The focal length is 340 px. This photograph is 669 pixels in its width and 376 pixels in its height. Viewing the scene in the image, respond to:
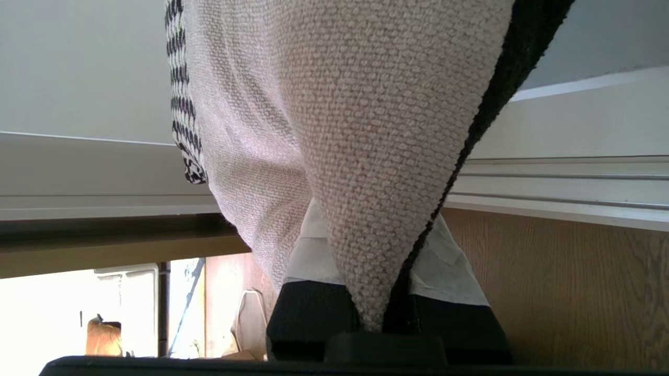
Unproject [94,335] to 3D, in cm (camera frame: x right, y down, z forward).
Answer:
(-177.1, 108.2, 246.4)

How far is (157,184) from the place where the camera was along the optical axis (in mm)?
570

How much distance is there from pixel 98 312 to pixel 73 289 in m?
0.24

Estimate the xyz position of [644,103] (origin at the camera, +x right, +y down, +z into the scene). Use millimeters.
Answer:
(421, -116, 454)

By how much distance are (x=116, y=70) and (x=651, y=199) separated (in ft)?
2.59

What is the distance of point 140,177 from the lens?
554 mm

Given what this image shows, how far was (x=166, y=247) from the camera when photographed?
0.69 metres

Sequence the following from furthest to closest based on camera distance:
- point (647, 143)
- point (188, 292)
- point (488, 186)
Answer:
point (188, 292) → point (488, 186) → point (647, 143)

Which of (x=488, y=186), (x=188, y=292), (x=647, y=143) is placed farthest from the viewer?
(x=188, y=292)

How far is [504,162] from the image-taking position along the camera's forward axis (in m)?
0.61

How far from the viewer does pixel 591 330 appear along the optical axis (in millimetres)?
571

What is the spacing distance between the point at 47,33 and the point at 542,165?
76.4 cm

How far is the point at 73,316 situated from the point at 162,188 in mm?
2580

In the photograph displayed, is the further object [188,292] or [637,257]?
[188,292]

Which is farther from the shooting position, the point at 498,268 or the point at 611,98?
the point at 498,268

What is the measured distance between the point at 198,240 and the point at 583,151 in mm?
732

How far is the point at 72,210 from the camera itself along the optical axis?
0.51m

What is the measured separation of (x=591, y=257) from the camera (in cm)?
57.0

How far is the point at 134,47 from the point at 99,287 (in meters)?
2.61

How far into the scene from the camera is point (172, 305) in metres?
2.61

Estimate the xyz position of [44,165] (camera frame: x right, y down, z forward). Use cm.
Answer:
(-41.7, -3.3, 48.1)

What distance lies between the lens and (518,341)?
667mm

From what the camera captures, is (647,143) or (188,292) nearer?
(647,143)
